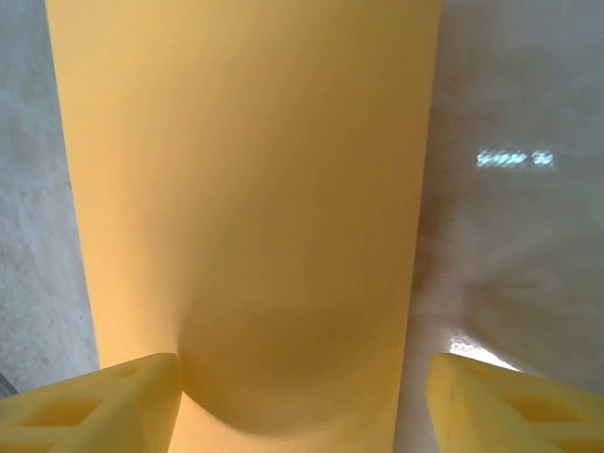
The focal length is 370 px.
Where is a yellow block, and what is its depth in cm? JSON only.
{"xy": [246, 136], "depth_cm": 7.5}
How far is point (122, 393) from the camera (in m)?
0.070
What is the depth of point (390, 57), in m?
0.071
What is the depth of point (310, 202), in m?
0.078
